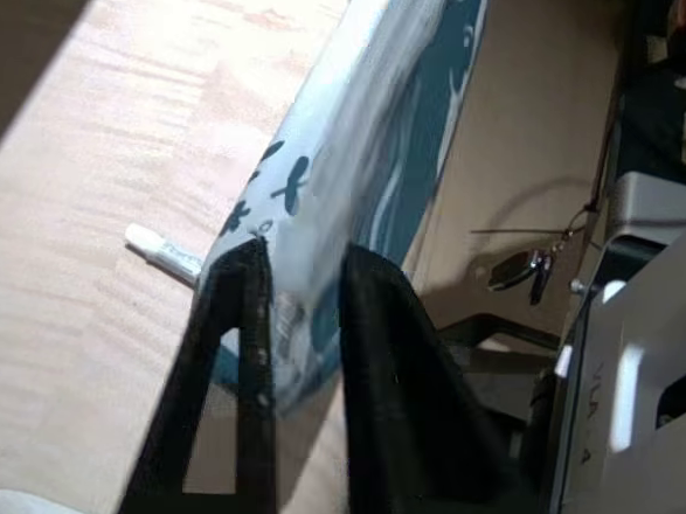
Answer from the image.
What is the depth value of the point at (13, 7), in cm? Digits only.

38.9

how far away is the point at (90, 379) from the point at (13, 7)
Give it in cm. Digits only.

21.3

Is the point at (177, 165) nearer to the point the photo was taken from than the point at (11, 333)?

no

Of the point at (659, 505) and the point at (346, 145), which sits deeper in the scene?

point at (659, 505)

